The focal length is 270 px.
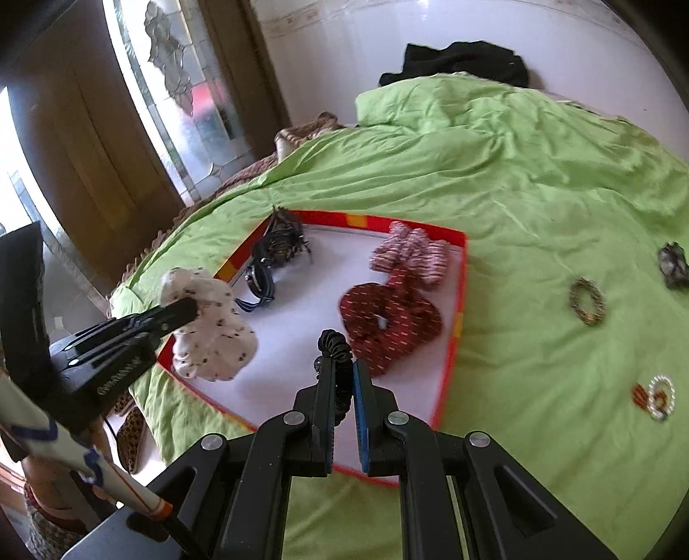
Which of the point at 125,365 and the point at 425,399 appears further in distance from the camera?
the point at 425,399

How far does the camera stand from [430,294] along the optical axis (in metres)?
0.251

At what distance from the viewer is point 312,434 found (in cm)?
6.9

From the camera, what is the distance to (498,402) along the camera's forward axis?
17.7 cm

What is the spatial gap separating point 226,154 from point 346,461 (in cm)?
107.6

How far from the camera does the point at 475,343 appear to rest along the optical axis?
0.217 metres

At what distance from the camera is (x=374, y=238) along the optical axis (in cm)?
31.6

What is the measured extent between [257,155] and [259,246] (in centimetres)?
91.8

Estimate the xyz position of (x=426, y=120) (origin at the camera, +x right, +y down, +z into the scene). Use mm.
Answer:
(192, -394, 470)

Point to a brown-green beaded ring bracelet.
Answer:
(587, 300)

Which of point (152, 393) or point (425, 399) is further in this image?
point (152, 393)

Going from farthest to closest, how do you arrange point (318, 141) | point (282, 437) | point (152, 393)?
point (318, 141)
point (152, 393)
point (282, 437)

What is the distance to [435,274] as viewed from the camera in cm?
23.5

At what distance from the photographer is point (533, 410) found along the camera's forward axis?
0.161 metres

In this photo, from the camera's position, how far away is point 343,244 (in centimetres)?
32.0

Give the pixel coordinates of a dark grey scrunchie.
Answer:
(674, 264)

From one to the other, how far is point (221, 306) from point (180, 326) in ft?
0.124

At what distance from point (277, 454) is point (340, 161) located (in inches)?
20.87

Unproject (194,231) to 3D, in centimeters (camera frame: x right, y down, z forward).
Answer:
(-26.7, -12.0, 42.2)
